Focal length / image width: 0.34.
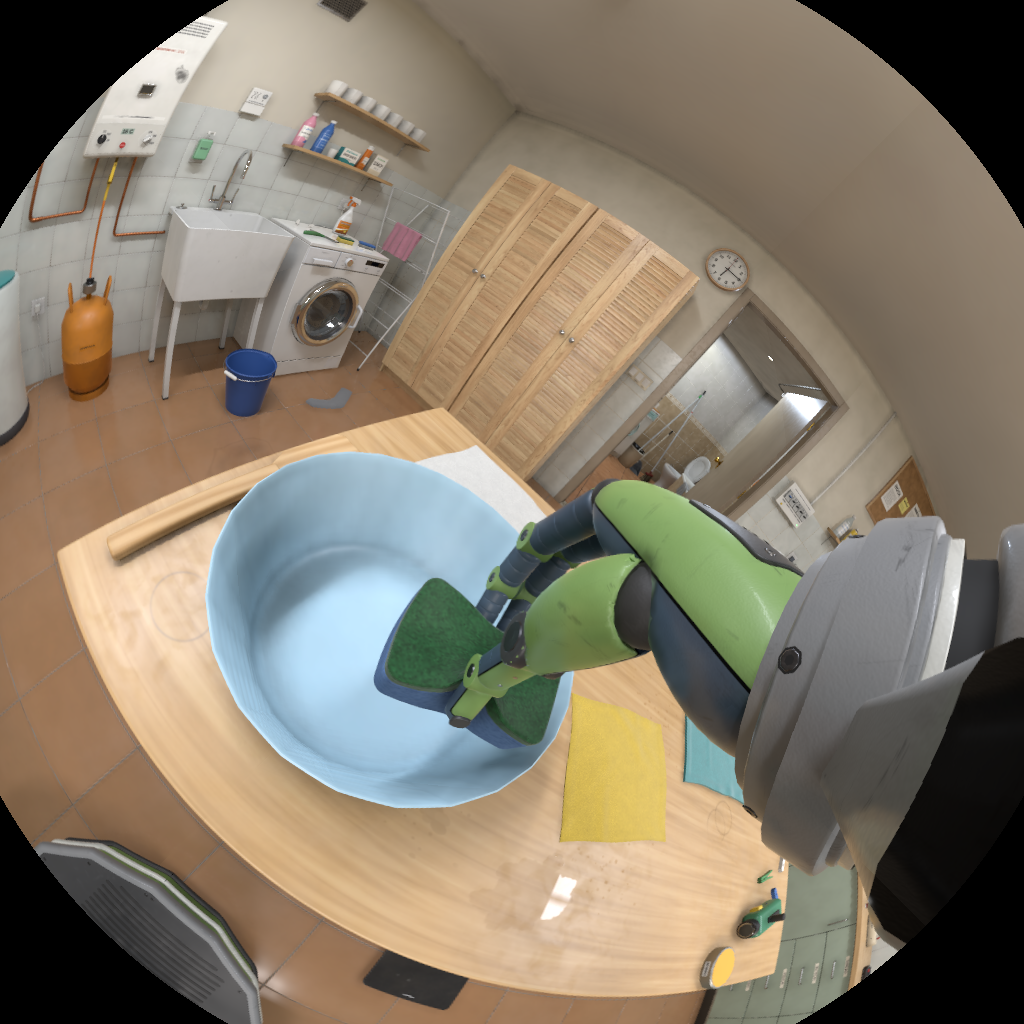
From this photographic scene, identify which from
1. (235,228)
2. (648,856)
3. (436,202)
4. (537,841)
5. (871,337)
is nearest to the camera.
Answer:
(537,841)

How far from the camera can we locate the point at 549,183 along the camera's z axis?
1461 millimetres

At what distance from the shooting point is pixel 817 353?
1.53 meters

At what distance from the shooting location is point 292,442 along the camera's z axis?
1.49 metres

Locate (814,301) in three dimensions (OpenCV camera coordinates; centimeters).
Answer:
(197.7, -137.6, 140.0)

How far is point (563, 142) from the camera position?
1.55 metres

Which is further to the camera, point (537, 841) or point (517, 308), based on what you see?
point (517, 308)

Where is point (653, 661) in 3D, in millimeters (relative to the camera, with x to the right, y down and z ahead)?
(257, 272, 567)

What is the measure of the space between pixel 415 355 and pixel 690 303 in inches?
74.98

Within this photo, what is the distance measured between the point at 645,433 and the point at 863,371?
10.435 ft

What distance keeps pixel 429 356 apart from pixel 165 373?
167.6 cm

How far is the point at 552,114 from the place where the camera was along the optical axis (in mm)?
1359

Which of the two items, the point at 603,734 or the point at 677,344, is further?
the point at 677,344

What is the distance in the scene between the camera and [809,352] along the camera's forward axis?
1.56 meters

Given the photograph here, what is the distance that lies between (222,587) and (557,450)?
2.48 metres

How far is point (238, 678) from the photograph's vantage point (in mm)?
150

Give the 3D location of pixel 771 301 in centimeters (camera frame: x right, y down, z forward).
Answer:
(167.1, -135.5, 154.9)

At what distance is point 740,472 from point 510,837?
2.89 metres

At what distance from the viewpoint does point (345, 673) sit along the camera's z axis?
0.900 feet

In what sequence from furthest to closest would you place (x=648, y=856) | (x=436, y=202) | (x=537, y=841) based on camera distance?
(x=436, y=202)
(x=648, y=856)
(x=537, y=841)

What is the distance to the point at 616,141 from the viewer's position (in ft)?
4.45

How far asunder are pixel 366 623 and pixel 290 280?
1.90 m

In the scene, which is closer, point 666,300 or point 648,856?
point 648,856
